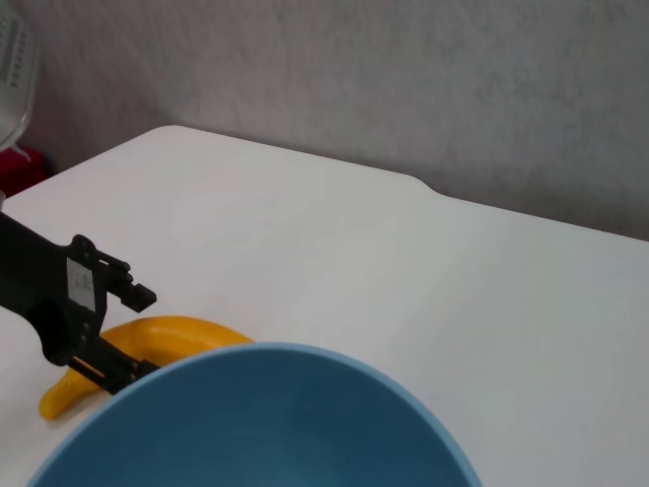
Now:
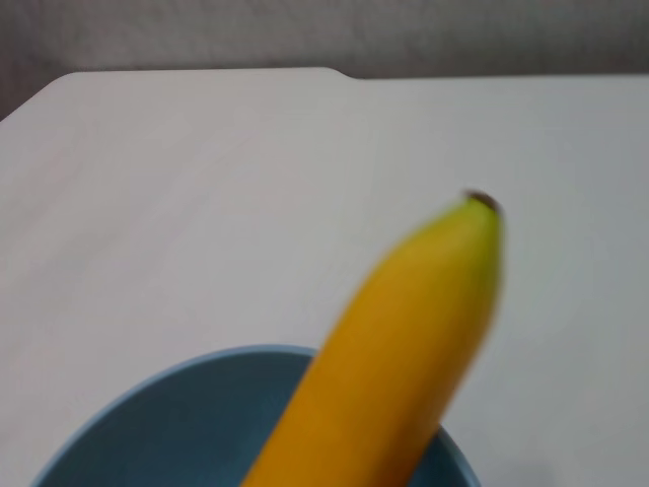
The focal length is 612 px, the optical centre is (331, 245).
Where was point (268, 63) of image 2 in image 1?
[358, 158]
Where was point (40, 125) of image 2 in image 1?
[137, 164]
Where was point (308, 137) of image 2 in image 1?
[387, 237]
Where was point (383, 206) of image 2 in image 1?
[451, 321]
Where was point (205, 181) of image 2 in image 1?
[283, 254]
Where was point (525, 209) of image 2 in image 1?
[590, 359]
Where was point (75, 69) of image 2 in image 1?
[178, 122]
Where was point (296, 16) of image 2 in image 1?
[396, 125]
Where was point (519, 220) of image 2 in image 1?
[583, 369]
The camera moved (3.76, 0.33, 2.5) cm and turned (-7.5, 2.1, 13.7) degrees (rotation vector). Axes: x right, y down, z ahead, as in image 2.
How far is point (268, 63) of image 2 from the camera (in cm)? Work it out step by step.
Match in image 1: (358, 158)
Lens distortion: small
Corrected for the turn = (358, 158) rotated by (7.5, -2.1, -13.7) degrees = (304, 74)
Parallax in x = 304 - 268 = 36 px
Pixels from centre = 304 - 331 = -27 px
Depth = (focal length * move right - pixels from centre * move ahead) / parallax = (612 * 3.76 - (-27) * 2.5) / 36 = (2301.12 - (-67.5)) / 36 = 2368.62 / 36 = 65.8 cm
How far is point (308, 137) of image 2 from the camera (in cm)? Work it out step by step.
Match in image 1: (387, 237)
Lens distortion: small
Corrected for the turn = (387, 237) rotated by (7.5, -2.1, -13.7) degrees = (352, 147)
Parallax in x = 352 - 308 = 44 px
Pixels from centre = 352 - 331 = 21 px
Depth = (focal length * move right - pixels from centre * move ahead) / parallax = (612 * 3.76 - 21 * 2.5) / 44 = (2301.12 - 52.5) / 44 = 2248.62 / 44 = 51.1 cm
